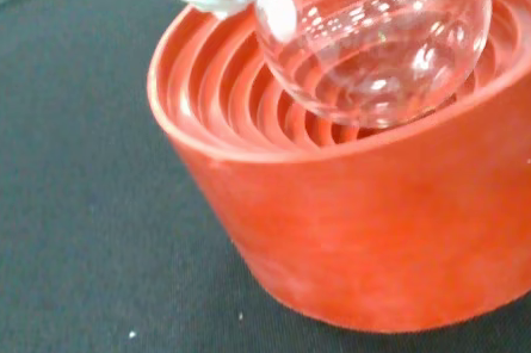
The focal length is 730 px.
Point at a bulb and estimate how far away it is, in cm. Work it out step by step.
Pixel: (372, 44)
Edges: (257, 31), (487, 31)
Size in pixels = 487 - 257 = 230 px
Actual size ≈ 4.7 cm
Distance from the camera = focal length × actual size / size in pixels = 730 × 4.7 / 230 = 14.9 cm
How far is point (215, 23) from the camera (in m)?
0.175
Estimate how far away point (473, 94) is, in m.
0.119
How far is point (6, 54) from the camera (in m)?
0.317
